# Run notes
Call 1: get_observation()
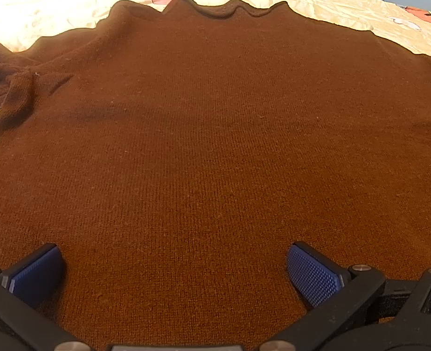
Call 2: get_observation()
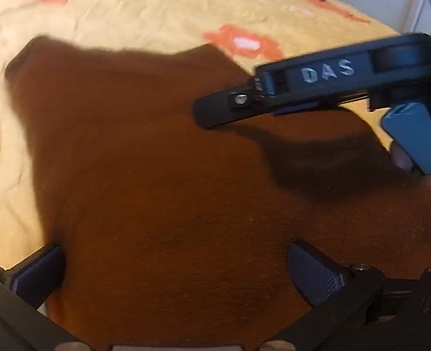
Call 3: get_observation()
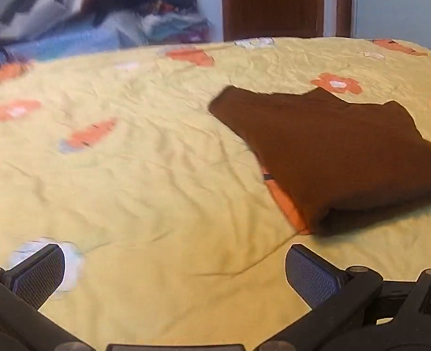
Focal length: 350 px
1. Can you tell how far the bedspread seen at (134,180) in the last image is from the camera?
359 mm
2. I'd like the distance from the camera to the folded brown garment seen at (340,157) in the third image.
334 mm
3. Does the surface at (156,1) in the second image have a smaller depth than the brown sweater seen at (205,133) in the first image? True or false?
False
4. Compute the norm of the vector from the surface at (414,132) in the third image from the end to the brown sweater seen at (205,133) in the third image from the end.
158 mm
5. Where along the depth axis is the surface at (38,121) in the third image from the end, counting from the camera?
203 mm
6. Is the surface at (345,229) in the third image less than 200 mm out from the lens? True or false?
False
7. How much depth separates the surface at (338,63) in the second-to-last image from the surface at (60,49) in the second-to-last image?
101 mm
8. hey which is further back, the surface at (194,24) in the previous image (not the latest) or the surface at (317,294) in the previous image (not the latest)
The surface at (194,24) in the previous image (not the latest)
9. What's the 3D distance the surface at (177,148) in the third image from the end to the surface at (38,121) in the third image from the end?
95 mm
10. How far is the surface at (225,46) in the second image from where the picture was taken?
364 mm
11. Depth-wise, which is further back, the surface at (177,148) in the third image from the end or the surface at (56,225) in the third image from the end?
The surface at (177,148) in the third image from the end
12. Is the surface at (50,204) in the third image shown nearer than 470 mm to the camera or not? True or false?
True
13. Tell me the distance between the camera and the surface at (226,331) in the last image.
218 mm
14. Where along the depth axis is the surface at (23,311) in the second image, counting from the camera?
69 mm
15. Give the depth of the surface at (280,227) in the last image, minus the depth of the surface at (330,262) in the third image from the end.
189 mm
